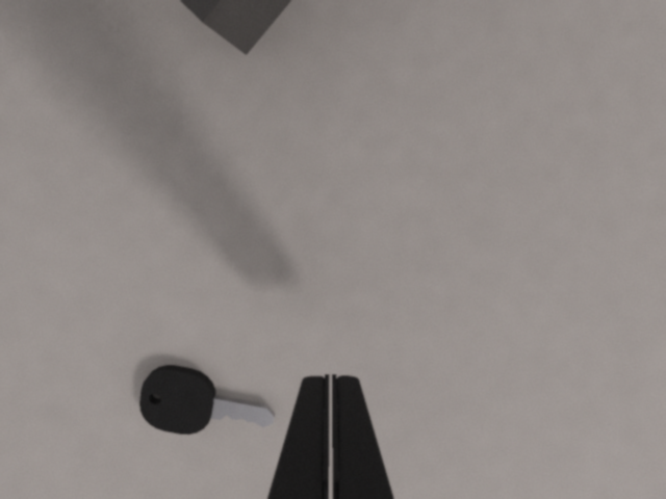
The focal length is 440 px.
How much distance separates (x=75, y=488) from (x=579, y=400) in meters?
0.18

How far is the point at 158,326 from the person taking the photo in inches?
5.49

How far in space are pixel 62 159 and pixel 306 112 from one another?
7.0 centimetres

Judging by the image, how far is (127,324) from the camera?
13.9cm

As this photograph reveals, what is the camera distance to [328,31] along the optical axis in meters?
0.12

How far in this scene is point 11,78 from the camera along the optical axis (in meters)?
0.12

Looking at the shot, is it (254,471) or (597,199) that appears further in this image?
(254,471)

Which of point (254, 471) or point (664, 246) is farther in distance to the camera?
point (254, 471)

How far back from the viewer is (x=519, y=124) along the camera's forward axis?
12.2cm

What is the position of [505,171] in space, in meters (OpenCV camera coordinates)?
(0.049, -0.022, 0.126)

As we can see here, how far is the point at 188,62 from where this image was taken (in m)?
0.12

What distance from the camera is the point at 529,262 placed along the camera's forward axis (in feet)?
0.44

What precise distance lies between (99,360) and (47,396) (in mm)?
24

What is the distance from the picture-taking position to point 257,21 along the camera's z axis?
0.339ft

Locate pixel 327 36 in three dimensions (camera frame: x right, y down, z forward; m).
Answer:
(-0.002, -0.056, 0.116)

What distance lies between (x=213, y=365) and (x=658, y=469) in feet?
0.52

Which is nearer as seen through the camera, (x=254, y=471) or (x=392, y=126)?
(x=392, y=126)

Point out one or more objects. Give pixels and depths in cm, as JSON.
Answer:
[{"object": "key", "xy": [193, 402], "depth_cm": 14.4}]
